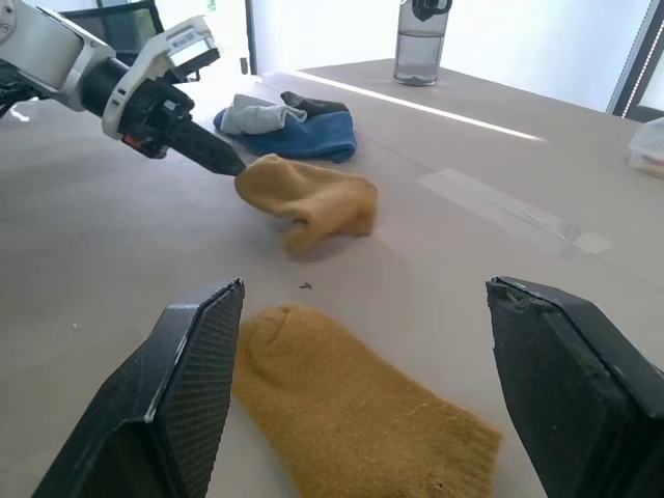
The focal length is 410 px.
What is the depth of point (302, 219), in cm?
29.6
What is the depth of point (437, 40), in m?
0.682
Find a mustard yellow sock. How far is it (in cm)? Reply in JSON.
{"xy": [326, 201], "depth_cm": 30.4}
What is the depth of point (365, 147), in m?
0.488
